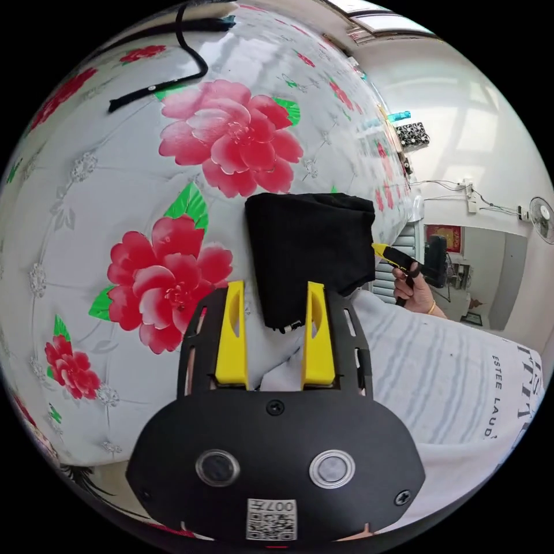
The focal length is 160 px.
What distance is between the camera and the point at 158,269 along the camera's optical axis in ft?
0.401

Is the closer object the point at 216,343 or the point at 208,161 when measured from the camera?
the point at 216,343

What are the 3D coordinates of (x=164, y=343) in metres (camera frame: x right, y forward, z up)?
(-0.110, 0.128, -0.061)

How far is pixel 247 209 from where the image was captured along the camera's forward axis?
0.536 feet

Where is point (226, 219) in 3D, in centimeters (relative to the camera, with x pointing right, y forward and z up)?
(-5.3, 15.5, 6.3)

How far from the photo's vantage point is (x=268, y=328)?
20.0 cm

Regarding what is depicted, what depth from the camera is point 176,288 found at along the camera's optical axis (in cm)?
13.5

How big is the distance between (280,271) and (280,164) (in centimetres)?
14.5

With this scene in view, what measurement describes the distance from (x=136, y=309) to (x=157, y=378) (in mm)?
76

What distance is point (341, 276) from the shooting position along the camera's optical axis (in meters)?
0.245

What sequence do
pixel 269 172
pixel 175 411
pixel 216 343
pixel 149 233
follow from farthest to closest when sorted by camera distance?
pixel 269 172 → pixel 149 233 → pixel 216 343 → pixel 175 411

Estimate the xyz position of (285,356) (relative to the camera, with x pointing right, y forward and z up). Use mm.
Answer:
(11, 224, -112)

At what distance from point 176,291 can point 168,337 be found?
0.047 meters

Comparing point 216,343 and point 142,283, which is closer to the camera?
point 216,343

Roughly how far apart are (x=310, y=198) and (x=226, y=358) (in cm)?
21.1

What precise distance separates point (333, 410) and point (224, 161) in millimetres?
213

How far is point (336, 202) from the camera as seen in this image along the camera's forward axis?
0.759 ft

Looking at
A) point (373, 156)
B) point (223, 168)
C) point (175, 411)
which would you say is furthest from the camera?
point (373, 156)

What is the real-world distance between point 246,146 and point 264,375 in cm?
29.6

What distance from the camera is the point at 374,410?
1.65 inches

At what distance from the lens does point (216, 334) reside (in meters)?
0.077

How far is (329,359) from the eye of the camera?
68 millimetres

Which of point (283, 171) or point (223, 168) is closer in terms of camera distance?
point (223, 168)
